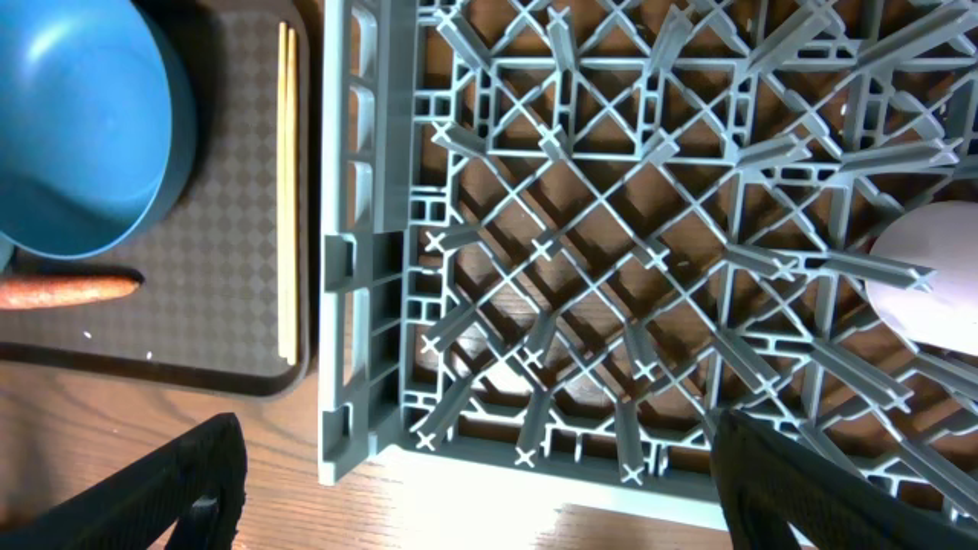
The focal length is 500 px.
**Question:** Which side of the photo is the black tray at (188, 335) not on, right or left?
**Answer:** right

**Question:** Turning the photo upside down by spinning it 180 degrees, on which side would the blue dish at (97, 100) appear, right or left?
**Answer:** right

